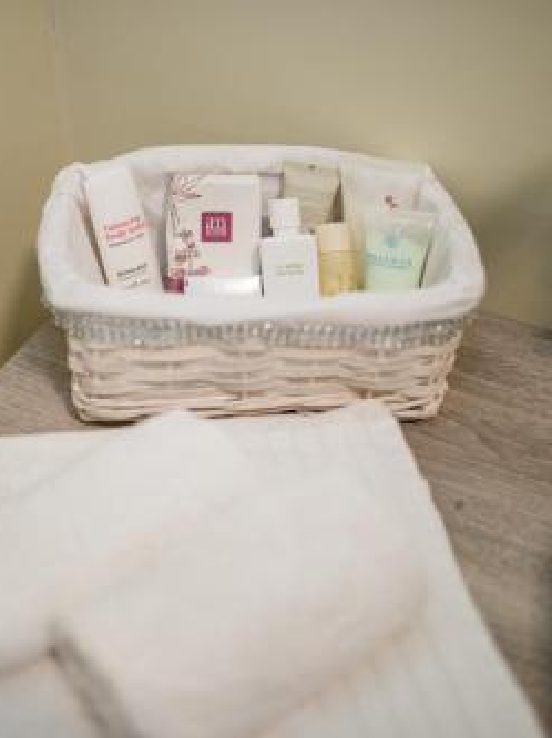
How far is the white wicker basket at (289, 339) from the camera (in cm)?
49.7
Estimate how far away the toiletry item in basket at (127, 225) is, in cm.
58.4
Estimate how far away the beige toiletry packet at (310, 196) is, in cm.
60.8
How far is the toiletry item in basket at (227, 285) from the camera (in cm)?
61.3
